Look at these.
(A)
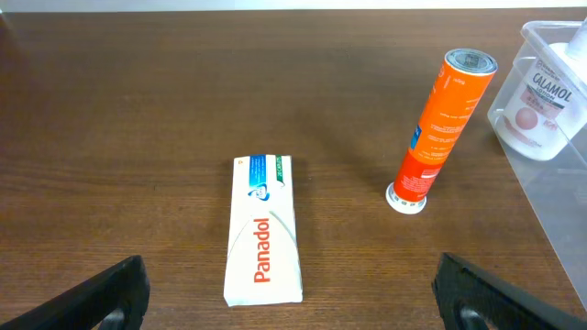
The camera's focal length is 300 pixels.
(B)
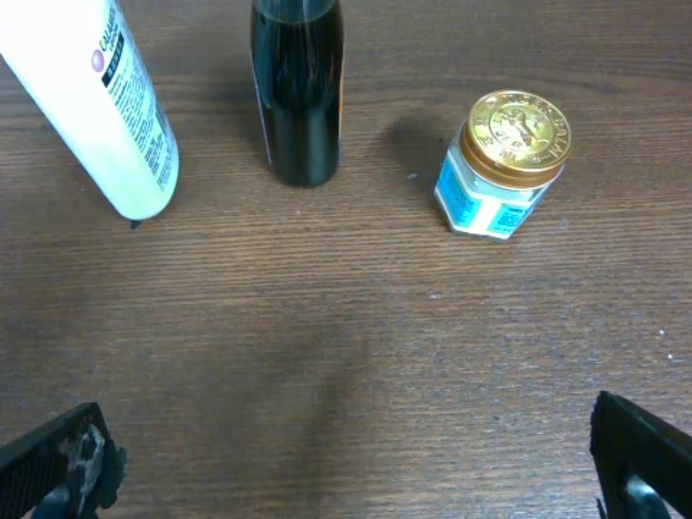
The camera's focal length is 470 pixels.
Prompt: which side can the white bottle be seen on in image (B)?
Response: left

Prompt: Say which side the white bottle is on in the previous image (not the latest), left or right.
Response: right

